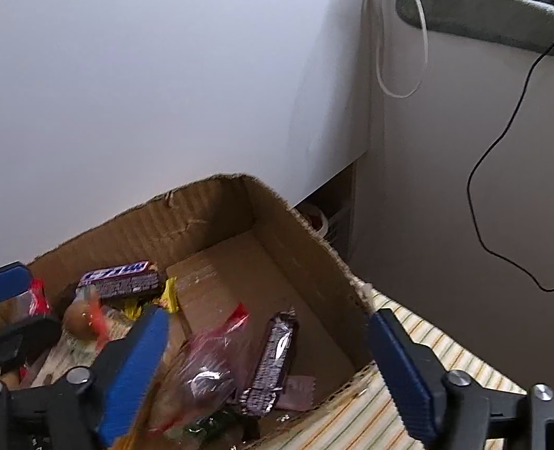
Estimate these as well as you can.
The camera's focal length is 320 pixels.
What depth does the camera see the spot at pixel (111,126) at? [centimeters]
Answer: 24 cm
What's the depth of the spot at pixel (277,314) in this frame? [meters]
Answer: 0.17 m
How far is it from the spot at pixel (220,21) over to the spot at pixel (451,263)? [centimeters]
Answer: 49 cm
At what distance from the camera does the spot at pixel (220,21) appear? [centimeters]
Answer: 26 cm
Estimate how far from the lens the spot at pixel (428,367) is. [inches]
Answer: 3 in
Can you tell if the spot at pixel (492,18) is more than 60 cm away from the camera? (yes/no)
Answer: No
